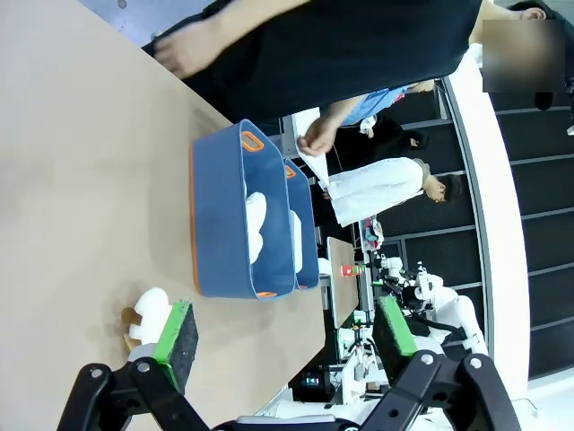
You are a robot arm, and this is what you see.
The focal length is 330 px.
Report the depth value at the spot at pixel x=94, y=280.
Answer: 0.30 m
Of the spot at pixel x=462, y=166 and the bins at x=238, y=215, is the latter farther from the camera?
Answer: No
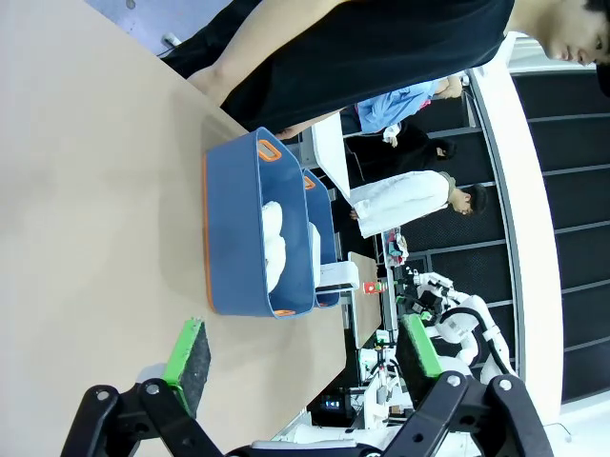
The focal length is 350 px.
Report the depth value at the spot at pixel x=518, y=362.
Answer: 3.93 m
Of the spot at pixel x=549, y=317 and the bins at x=239, y=229, is the latter farther from the camera?
Answer: No
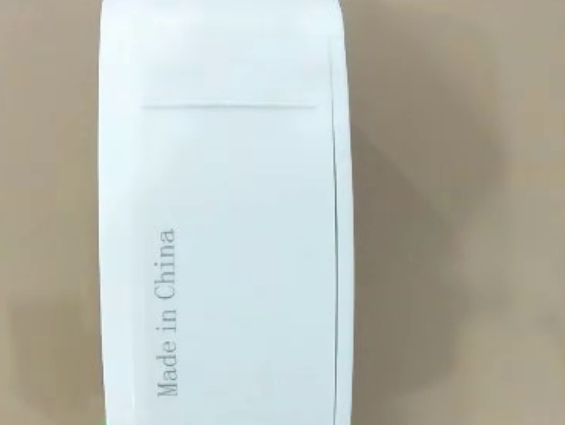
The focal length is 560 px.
Report the depth value at the spot at pixel x=216, y=226.
Answer: 0.10 m
Of the spot at pixel x=553, y=203 and the white digital clock at x=221, y=248, is the latter farther from the camera?
Answer: No
